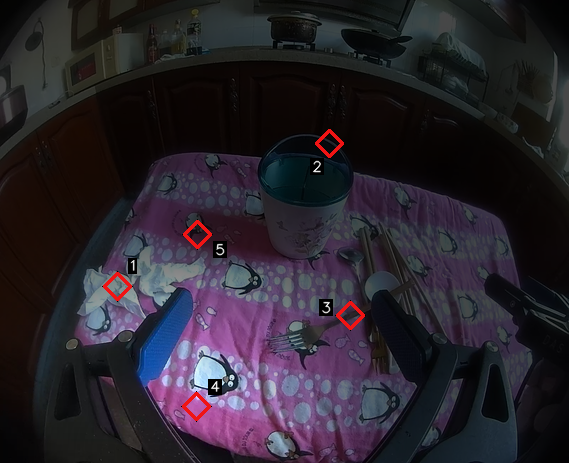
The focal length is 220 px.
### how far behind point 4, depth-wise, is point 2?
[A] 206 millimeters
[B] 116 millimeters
B

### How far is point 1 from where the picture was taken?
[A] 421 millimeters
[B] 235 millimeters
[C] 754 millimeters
B

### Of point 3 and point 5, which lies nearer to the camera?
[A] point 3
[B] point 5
A

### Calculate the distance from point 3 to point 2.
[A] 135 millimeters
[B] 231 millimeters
B

